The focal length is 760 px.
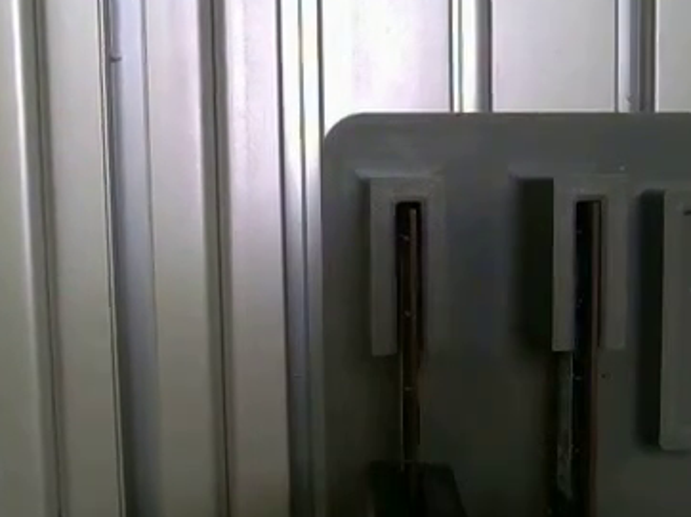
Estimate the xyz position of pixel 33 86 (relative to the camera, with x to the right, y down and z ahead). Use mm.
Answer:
(-70, -38, 169)

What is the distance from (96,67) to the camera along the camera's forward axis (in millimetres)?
169

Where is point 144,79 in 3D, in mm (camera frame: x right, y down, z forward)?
(-45, -40, 170)

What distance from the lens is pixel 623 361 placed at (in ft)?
0.547

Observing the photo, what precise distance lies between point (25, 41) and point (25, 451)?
0.093m

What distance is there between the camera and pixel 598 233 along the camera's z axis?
0.153 meters

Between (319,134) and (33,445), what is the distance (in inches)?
3.83

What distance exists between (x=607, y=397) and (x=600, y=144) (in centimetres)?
5.7

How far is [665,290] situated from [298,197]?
8.3cm

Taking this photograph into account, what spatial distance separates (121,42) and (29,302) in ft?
0.204

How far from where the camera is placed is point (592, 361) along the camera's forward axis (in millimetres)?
160

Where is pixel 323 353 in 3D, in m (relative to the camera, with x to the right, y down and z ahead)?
(-0.005, 0.022, 0.174)

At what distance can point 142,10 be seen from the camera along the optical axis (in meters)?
0.169

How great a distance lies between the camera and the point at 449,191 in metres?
0.162

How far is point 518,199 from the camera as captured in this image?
0.537 feet

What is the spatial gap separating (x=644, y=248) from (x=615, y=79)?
41 millimetres

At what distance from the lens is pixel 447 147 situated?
163 mm

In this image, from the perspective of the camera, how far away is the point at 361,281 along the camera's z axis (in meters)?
0.163
